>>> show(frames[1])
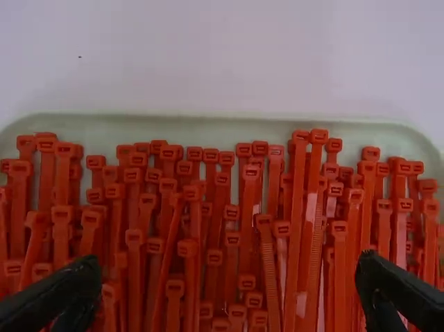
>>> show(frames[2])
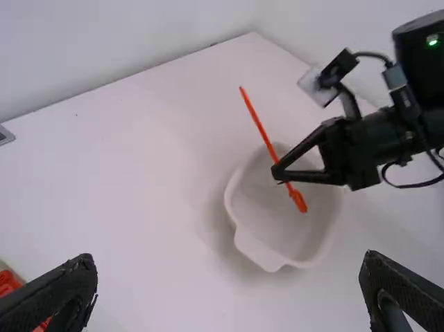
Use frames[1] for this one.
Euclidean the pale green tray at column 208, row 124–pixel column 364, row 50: 12.0 centimeters.
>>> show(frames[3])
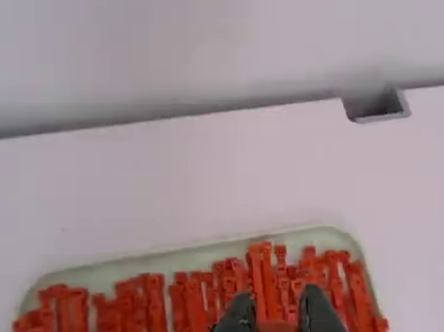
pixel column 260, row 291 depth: 35.8 centimeters.
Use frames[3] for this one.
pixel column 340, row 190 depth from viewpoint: 40.9 centimeters.
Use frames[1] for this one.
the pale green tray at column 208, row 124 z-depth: 16.2 centimeters.
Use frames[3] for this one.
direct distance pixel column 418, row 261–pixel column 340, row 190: 8.8 centimeters.
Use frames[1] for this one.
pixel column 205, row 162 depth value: 15.7 centimeters.
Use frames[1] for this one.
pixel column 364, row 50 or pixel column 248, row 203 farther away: Pixel column 364, row 50.
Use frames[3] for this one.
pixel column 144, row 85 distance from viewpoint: 42.2 centimeters.
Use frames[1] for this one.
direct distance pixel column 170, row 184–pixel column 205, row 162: 2.4 centimeters.
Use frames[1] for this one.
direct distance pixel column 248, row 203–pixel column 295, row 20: 12.9 centimeters.
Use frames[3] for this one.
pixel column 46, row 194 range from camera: 40.3 centimeters.
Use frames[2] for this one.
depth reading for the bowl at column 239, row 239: 28.6 centimeters.
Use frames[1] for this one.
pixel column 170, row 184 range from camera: 15.0 centimeters.
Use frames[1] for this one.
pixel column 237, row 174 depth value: 16.0 centimeters.
